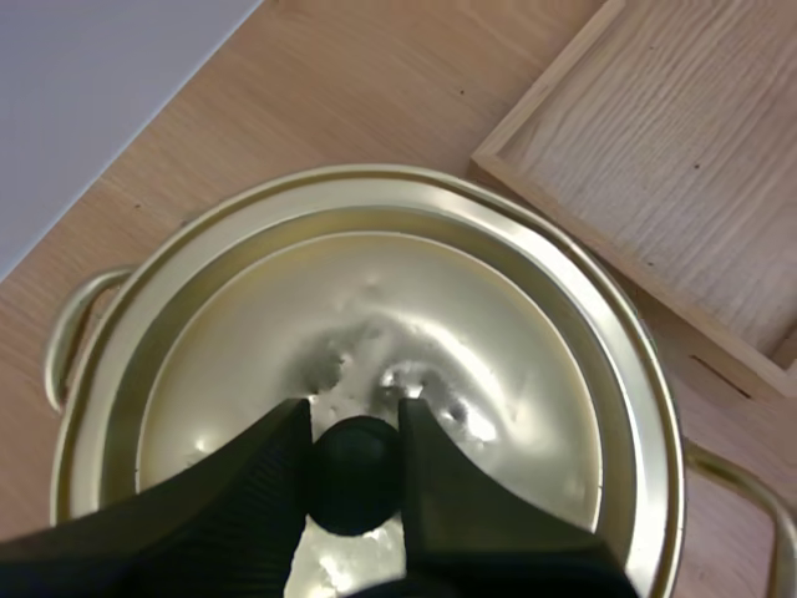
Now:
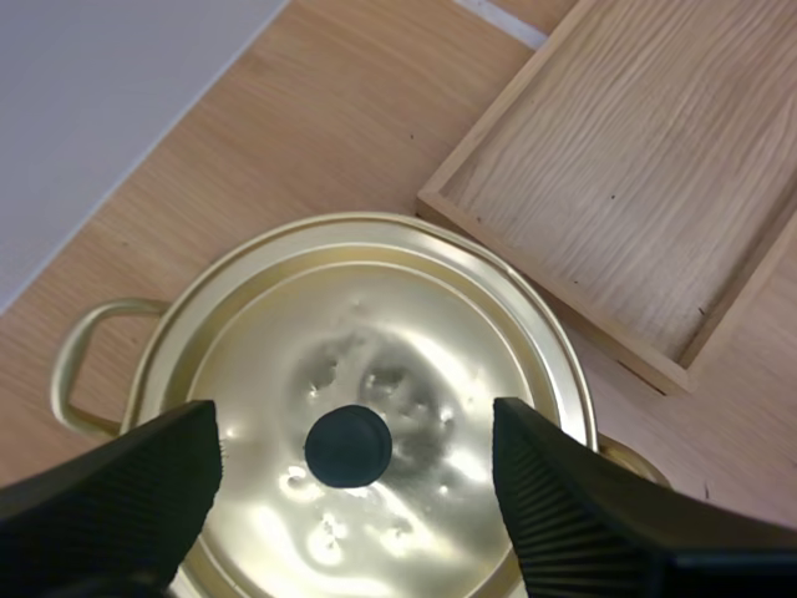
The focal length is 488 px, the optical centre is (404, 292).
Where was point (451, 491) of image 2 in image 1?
hidden
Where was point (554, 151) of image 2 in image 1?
[629, 111]
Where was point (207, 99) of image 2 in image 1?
[231, 45]
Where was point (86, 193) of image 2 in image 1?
[96, 149]
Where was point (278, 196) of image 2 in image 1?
[309, 156]
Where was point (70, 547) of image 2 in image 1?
on the gripper
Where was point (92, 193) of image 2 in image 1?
[103, 149]
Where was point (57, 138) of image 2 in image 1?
[65, 87]
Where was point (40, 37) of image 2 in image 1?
out of view
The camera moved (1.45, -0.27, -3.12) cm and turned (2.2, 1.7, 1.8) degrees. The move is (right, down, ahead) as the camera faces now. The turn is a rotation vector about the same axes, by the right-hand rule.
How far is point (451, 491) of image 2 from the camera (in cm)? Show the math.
In image 1: hidden, so can't triangulate
Depth by eye ≈ 17.0 cm
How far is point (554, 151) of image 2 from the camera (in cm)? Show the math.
In image 1: (629, 111)
Lens distortion: small
With the camera's turn undone = (629, 111) rotated by (-2.2, -1.7, -1.8) degrees = (603, 128)
Disparity in x = 603 − 554 = 49 px
Pixels from centre = 603 − 404 = 199 px
Depth = (focal length × move right − pixels from centre × move ahead) / disparity = (488 × 1.45 − 199 × (-3.12)) / 49 = (707.6 − (-620.88)) / 49 = 1328.48 / 49 = 27.1 cm
